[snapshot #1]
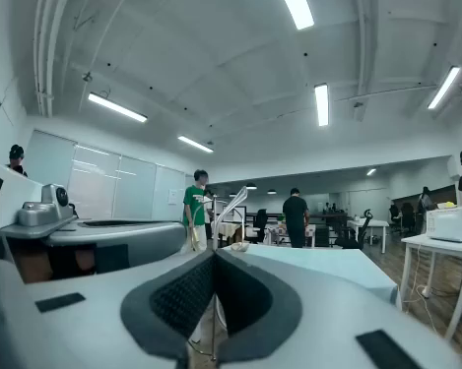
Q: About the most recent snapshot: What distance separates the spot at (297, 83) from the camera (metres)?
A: Approximately 2.57 m.
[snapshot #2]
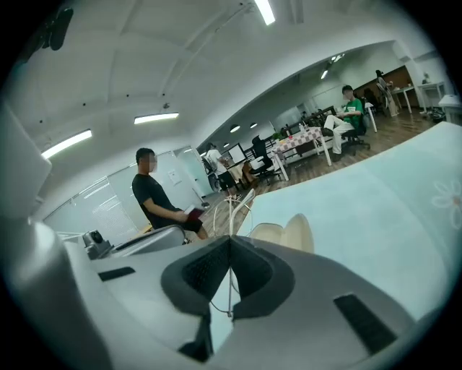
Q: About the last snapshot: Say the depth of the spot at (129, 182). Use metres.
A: Approximately 2.21 m.
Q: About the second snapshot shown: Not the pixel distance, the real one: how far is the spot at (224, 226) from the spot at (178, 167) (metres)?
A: Approximately 2.59 m.
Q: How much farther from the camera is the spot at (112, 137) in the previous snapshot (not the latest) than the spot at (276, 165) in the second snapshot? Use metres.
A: 0.88 m.
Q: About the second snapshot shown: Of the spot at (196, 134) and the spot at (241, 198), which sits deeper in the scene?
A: The spot at (196, 134).
